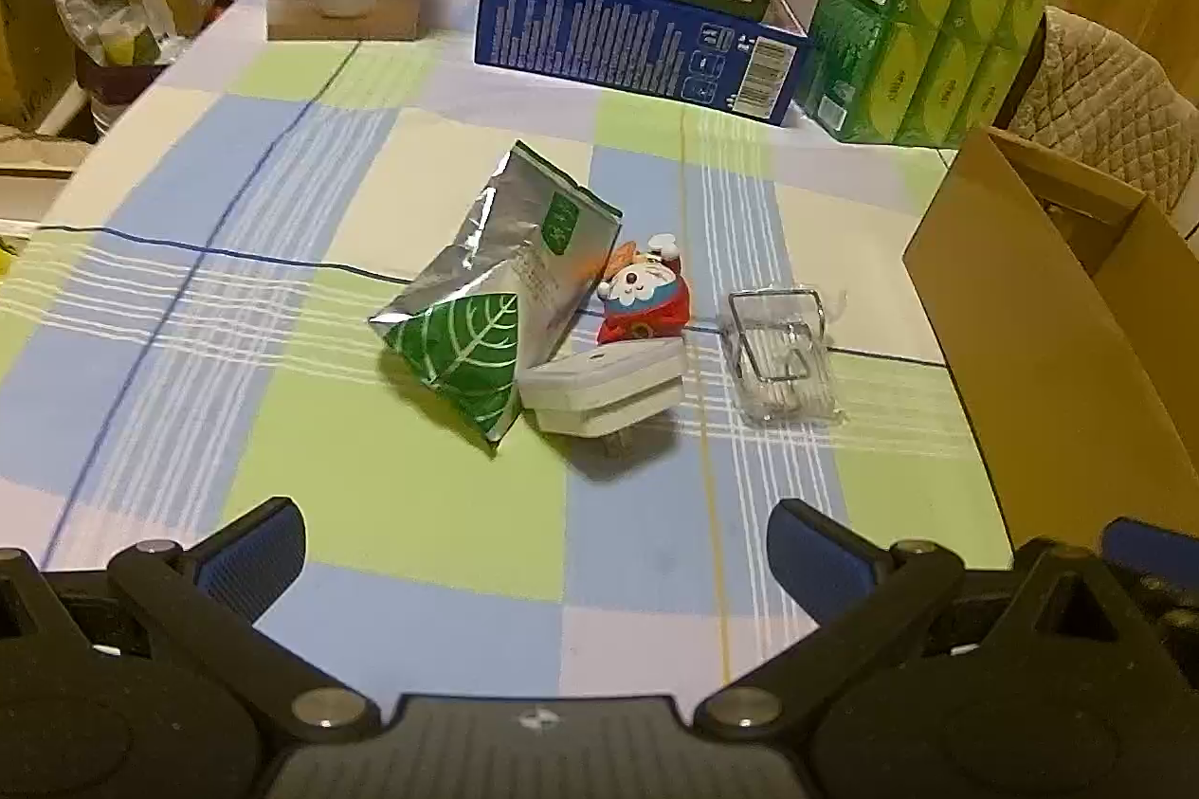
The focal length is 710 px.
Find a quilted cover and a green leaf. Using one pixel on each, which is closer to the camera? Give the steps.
Quilted cover: at (1101, 102), depth ≈ 65.7 cm
Green leaf: at (459, 346), depth ≈ 33.1 cm
Comparison: 33.1 < 65.7
Closer: green leaf
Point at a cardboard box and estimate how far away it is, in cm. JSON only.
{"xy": [554, 26], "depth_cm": 54.8}
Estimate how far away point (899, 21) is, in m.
0.523
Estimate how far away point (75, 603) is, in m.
0.076
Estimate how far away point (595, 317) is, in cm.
40.1
